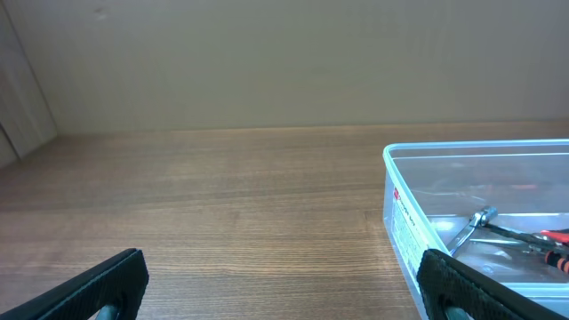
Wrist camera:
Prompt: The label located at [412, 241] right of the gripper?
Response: yes

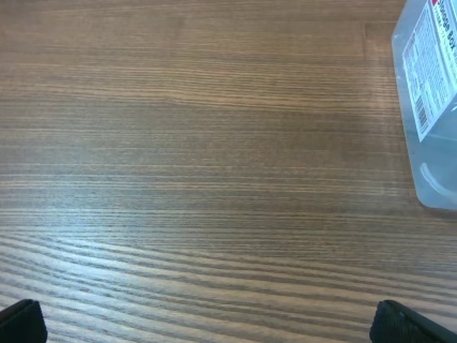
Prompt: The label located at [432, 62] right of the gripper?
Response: yes

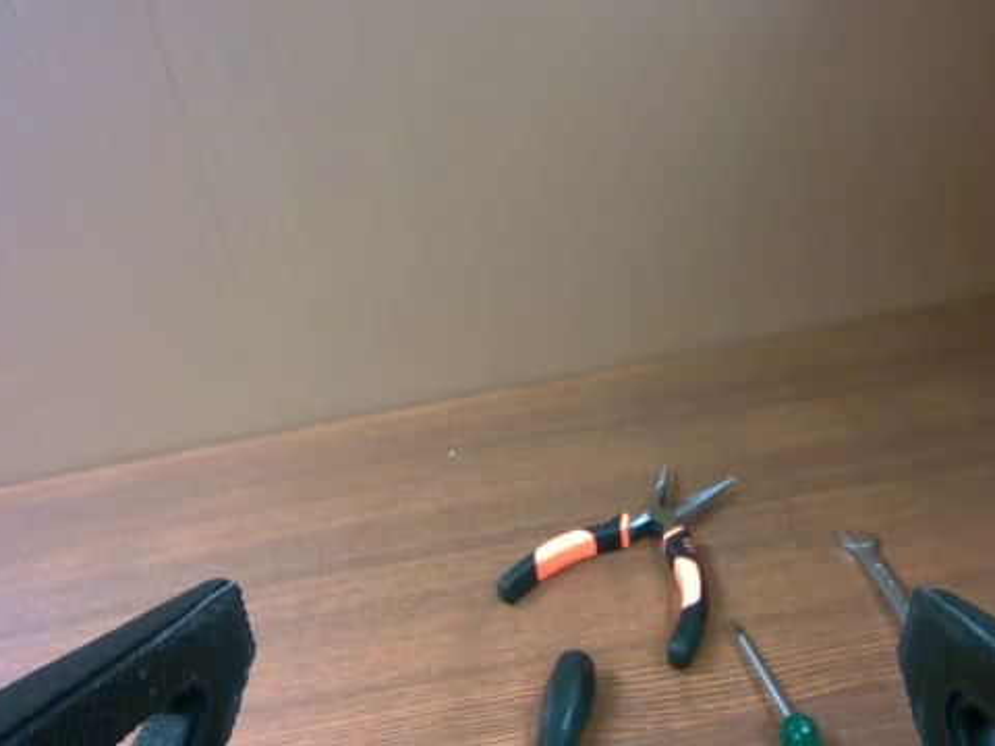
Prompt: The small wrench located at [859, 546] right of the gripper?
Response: yes

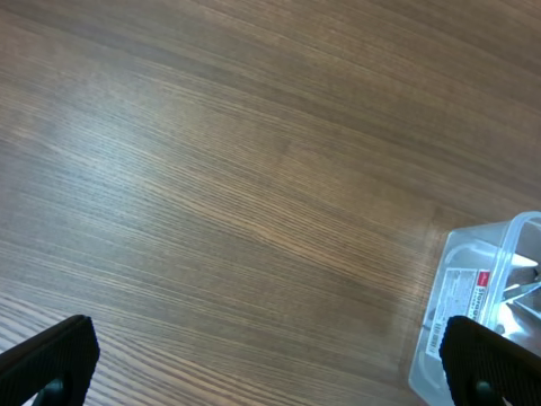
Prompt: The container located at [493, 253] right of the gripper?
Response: yes

